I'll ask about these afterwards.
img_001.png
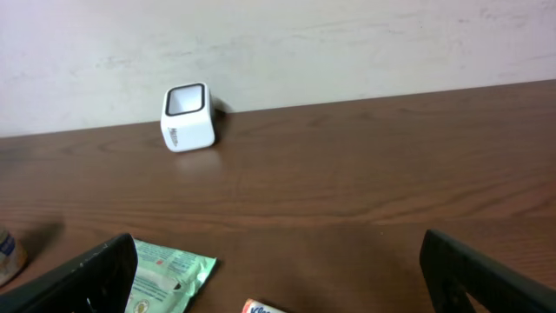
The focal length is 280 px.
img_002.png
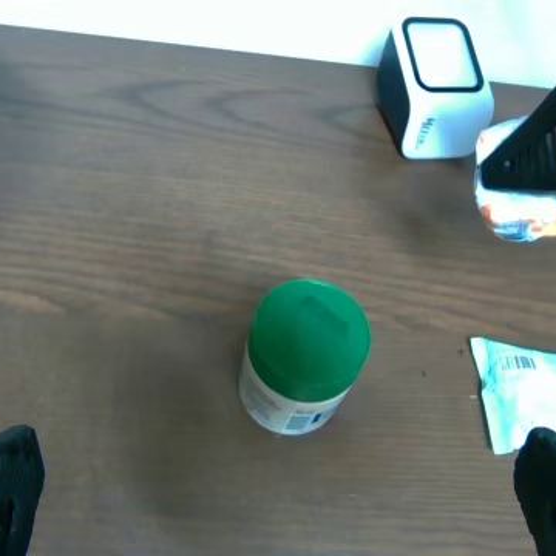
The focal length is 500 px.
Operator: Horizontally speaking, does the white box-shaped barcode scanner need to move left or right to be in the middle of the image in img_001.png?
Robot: right
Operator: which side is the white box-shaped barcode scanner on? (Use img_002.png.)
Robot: right
